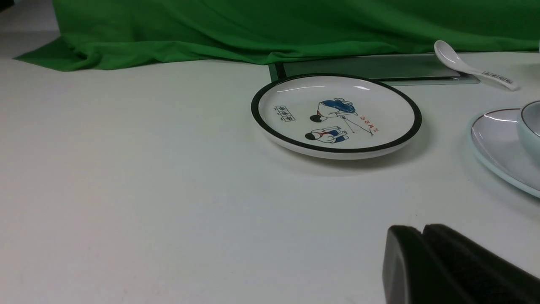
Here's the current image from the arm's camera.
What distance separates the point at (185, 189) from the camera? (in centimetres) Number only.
34.6
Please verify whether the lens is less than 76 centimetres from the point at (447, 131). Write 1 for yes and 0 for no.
1
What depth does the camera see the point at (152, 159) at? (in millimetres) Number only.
385
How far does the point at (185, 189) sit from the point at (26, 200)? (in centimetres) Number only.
13.5
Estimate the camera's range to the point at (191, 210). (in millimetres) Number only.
325
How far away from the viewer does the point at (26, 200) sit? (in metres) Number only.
0.332
